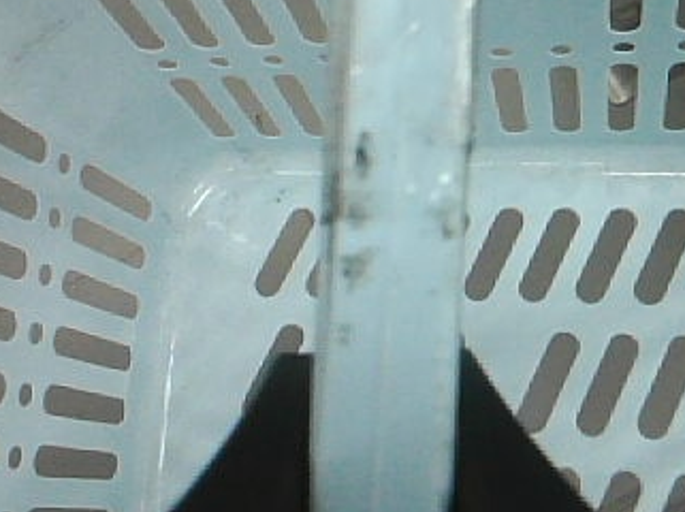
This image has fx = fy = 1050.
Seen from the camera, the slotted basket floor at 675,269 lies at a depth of 325 mm.
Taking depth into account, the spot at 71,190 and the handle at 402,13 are 234 mm apart.
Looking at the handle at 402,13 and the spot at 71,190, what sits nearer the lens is the handle at 402,13.
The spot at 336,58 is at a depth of 97 mm.
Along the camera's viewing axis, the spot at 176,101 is 327 mm out.
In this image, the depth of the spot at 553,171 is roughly 342 mm.
